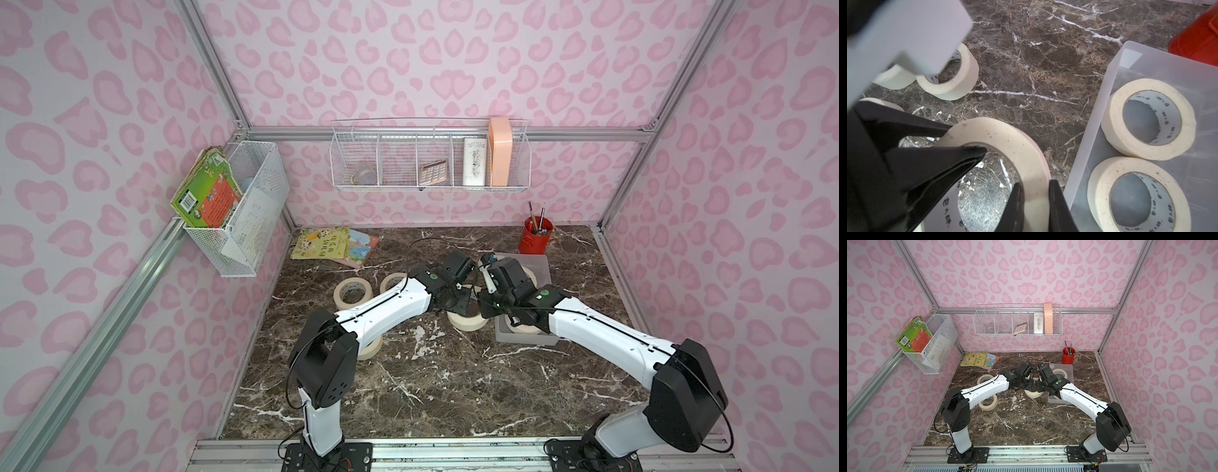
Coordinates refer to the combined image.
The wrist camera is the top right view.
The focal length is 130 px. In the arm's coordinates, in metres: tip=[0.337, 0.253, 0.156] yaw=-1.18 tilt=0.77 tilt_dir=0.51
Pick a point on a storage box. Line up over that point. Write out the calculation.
Storage box: at (1168, 65)
Spot straight below the gripper: (1031, 190)
Gap right in the image ≈ 0.211 m
Gap up in the image ≈ 0.158 m
Image right, in the arm's axes = (cos(yaw), sin(yaw)) = (cos(-1.18), sin(-1.18)) = (0.381, -0.925)
Image up, in the arm's axes = (-sin(yaw), cos(yaw)) = (0.925, 0.381)
Move = gap right · image right + gap up · image up = 0.211 · (0.381, -0.925) + 0.158 · (0.925, 0.381) = (0.227, -0.135) m
Target = tip + move = (0.337, 0.253) + (0.227, -0.135) = (0.564, 0.118) m
Distance to move = √(0.227² + (-0.135)²) = 0.264 m
Already lined up (within 0.02 m)? 0.264 ≥ 0.02, so no
